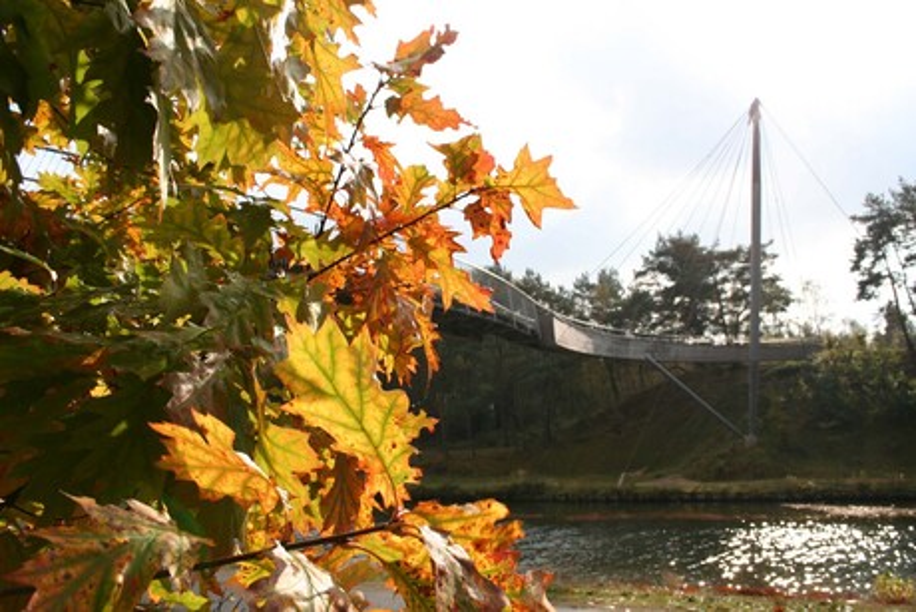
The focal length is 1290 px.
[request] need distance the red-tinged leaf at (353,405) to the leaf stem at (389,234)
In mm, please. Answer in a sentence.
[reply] The red-tinged leaf at (353,405) and the leaf stem at (389,234) are 137 mm apart.
